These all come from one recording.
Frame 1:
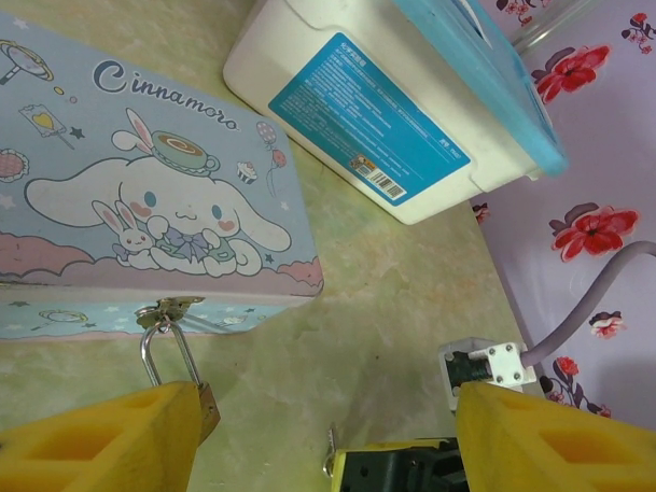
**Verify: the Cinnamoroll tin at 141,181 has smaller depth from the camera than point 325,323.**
Yes.

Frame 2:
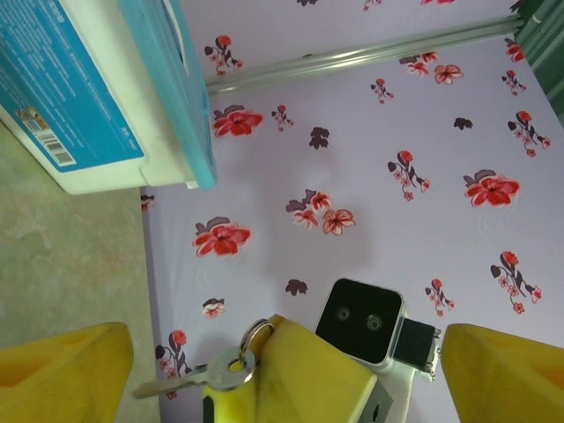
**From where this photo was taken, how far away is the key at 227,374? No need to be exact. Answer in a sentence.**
The depth of the key at 227,374 is 0.10 meters.

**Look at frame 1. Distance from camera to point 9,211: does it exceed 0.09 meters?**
Yes.

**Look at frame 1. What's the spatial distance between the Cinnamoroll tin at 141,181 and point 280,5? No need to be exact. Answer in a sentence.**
The vector from the Cinnamoroll tin at 141,181 to point 280,5 has a length of 0.21 meters.

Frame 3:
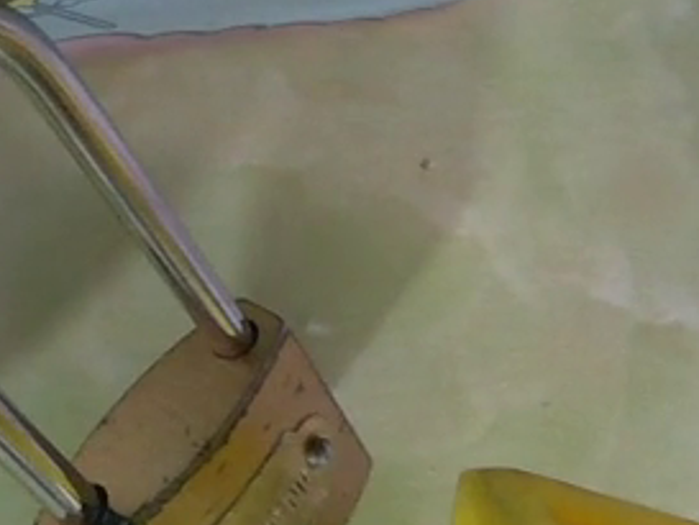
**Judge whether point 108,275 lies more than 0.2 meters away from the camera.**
No.

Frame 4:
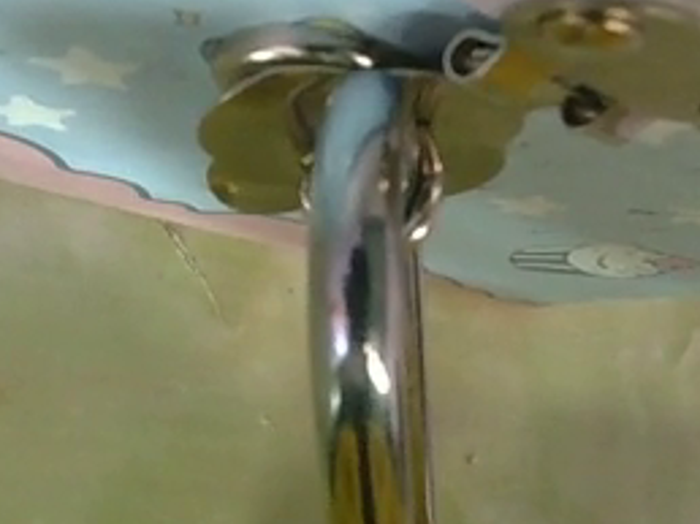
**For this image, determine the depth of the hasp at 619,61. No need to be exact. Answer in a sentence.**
The camera depth at the hasp at 619,61 is 0.05 meters.

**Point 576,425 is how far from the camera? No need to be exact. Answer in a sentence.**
In camera coordinates, point 576,425 has a depth of 0.16 meters.

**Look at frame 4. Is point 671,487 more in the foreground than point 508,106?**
No.

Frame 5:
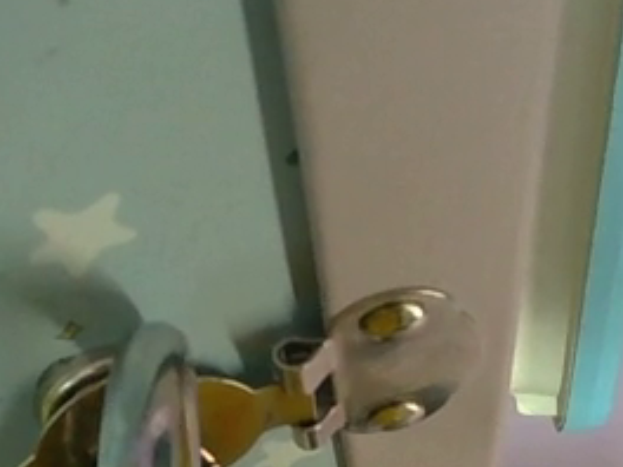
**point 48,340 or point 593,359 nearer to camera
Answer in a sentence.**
Between point 593,359 and point 48,340, the nearer to the camera turns out to be point 48,340.

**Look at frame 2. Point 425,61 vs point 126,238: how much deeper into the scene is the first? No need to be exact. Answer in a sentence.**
Point 425,61 is more remote from the camera than point 126,238 by 0.27 meters.

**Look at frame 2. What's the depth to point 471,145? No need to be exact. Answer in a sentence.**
Point 471,145 sits 0.77 meters from the camera.

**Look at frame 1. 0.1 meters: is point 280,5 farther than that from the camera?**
Yes.

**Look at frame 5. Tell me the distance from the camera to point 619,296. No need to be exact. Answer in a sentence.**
The camera sees point 619,296 at a depth of 0.35 meters.

